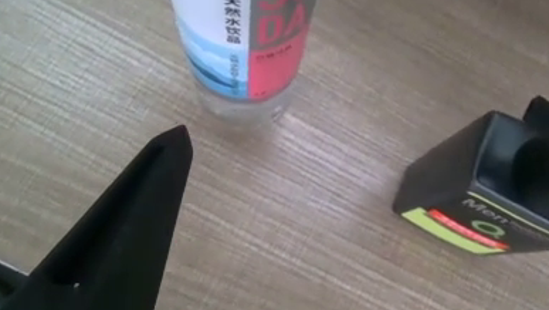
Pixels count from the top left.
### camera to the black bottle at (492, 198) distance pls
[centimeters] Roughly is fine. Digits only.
18

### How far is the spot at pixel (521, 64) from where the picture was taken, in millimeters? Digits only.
308

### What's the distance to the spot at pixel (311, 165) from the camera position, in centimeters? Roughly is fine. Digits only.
28

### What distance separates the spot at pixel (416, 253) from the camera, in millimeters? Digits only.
270

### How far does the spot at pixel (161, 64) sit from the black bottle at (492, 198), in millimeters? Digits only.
200

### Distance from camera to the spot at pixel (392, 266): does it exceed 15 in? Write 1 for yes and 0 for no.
0

